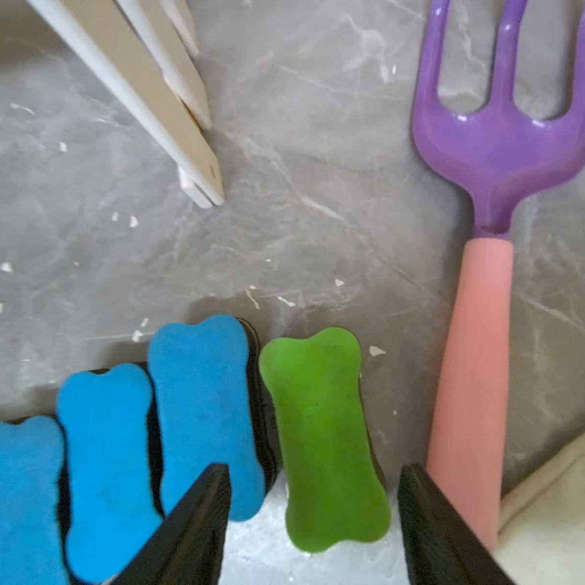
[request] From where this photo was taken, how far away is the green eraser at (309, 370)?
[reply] Approximately 12.0 centimetres.
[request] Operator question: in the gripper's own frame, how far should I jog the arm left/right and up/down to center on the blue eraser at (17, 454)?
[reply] To center the blue eraser at (17, 454) on the tool axis, the gripper moves 11.4 centimetres to the left and 2.1 centimetres down.
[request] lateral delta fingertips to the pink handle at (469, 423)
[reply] 5.6 centimetres to the right, roughly.
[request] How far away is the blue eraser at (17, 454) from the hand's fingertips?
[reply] About 11.9 centimetres.
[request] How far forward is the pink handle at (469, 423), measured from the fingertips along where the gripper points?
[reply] Still 2.4 centimetres.
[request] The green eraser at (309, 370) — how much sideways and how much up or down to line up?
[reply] About 0.0 centimetres to the left and 1.1 centimetres up.
